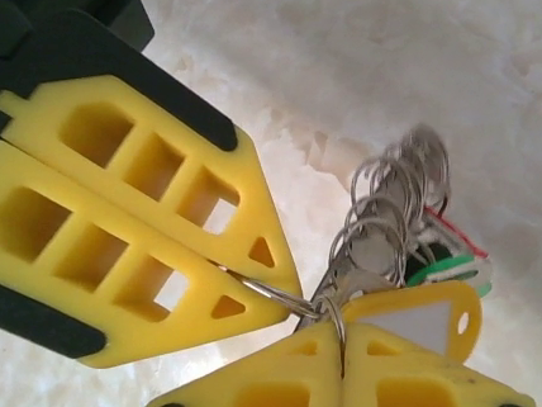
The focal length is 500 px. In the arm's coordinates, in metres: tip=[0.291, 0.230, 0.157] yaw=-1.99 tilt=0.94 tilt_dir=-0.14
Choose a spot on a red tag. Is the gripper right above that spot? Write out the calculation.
Red tag: at (464, 240)
Spot straight below the gripper: (463, 375)
Offset right in the picture: about 0.008 m
Offset up in the picture: about 0.058 m
Picture right, in the arm's axes = (cos(yaw), sin(yaw)) = (cos(-1.99), sin(-1.99)) = (-0.407, -0.913)
Picture up, in the arm's axes = (-sin(yaw), cos(yaw)) = (0.913, -0.407)
Move = offset right * picture right + offset up * picture up = 0.008 * (-0.407, -0.913) + 0.058 * (0.913, -0.407) = (0.050, -0.031) m
Goal = tip + move = (0.291, 0.230) + (0.050, -0.031) = (0.341, 0.199) m
Distance to move = sqrt(0.050^2 + (-0.031)^2) = 0.059 m
Lined up (within 0.02 m)? 0.059 >= 0.02, so no
